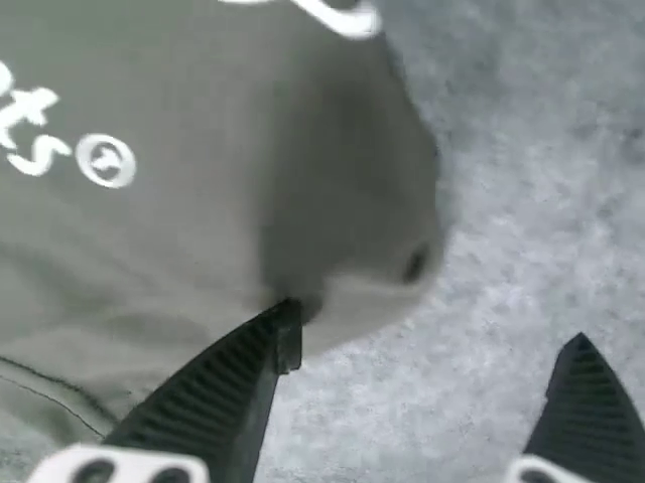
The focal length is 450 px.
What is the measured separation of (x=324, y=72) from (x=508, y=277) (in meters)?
0.09

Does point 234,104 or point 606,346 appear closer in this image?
point 234,104

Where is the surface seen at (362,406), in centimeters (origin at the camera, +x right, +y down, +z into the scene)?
(1.3, 6.9, 19.2)

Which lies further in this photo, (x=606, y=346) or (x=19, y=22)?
(x=606, y=346)

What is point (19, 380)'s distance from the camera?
178 mm

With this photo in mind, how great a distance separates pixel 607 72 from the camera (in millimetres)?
114

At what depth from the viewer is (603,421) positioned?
0.08 meters

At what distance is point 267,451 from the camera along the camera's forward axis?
0.695 ft

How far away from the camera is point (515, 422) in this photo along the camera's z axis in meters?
0.20

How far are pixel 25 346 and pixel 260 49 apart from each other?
138mm

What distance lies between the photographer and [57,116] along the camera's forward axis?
0.12 metres

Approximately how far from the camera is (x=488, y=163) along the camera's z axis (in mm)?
129

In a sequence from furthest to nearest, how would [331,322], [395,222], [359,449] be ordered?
1. [359,449]
2. [331,322]
3. [395,222]

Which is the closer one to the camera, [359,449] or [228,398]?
[228,398]

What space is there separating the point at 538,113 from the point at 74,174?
4.92 inches

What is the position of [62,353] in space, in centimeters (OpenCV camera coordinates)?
(-9.6, 4.0, 16.2)

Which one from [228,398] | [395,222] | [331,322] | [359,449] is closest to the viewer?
[228,398]

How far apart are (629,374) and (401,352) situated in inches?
3.67

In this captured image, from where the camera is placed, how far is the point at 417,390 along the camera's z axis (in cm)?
18.7

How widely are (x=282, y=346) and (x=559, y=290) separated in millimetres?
99

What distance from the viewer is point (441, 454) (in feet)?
0.70

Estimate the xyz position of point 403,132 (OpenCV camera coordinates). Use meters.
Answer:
(0.019, -0.029, 0.118)
